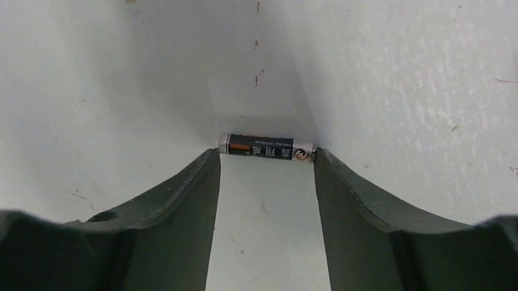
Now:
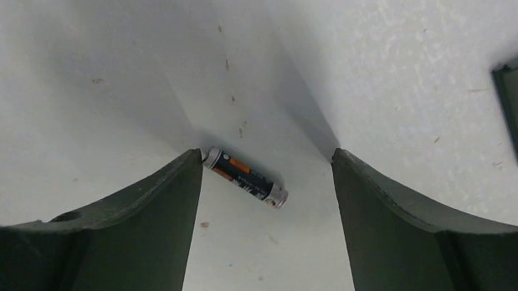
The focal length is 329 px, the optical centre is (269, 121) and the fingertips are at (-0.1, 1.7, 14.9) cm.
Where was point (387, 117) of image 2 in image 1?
[406, 93]
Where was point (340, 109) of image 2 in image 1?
[359, 76]
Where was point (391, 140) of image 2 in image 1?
[406, 118]
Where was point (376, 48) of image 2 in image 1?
[408, 16]
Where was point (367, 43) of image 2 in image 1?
[400, 10]
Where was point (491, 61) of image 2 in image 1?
out of view
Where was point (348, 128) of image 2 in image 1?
[364, 97]
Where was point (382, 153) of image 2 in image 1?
[395, 132]
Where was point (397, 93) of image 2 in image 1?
[422, 68]
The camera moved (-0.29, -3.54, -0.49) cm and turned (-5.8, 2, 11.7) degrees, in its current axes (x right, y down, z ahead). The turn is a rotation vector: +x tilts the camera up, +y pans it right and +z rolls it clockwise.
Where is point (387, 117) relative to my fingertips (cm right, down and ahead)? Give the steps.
Same point in image 1: (406, 93)
Lens distortion: small
Corrected for the turn = (406, 93) rotated by (5.8, -2, -11.7) degrees = (383, 34)
Shift in y = 34 - 117 = -83 px
Pixels from centre = 34 - 121 = -87 px
Depth = (focal length * move down - pixels from centre * move ahead) / shift = (329 * (-3.54) - (-87) * (-0.49)) / (-83) = (-1164.66 - 42.63) / (-83) = -1207.29 / (-83) = 14.5 cm
Right of the camera = (x - centre x) * depth / focal length = (387 - 269) * 14.5 / 329 = 5.2 cm
Down from the camera = (y - centre y) * depth / focal length = (117 - 121) * 14.5 / 329 = -0.2 cm
Offset = (right, down, depth) - fingertips = (5.2, -0.2, 14.5) - (-0.1, 1.7, 14.9) = (5.3, -1.9, -0.4) cm
Would closing now pinch that exact spot? no
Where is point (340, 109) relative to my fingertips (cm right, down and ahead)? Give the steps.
Same point in image 1: (359, 76)
Lens distortion: small
Corrected for the turn = (359, 76) rotated by (5.8, -2, -11.7) degrees = (334, 26)
Shift in y = 26 - 109 = -83 px
Pixels from centre = 26 - 121 = -95 px
Depth = (focal length * move down - pixels from centre * move ahead) / shift = (329 * (-3.54) - (-95) * (-0.49)) / (-83) = (-1164.66 - 46.55) / (-83) = -1211.21 / (-83) = 14.6 cm
Right of the camera = (x - centre x) * depth / focal length = (340 - 269) * 14.6 / 329 = 3.2 cm
Down from the camera = (y - centre y) * depth / focal length = (109 - 121) * 14.6 / 329 = -0.5 cm
Offset = (right, down, depth) - fingertips = (3.2, -0.5, 14.6) - (-0.1, 1.7, 14.9) = (3.3, -2.2, -0.3) cm
Would closing now pinch that exact spot? maybe
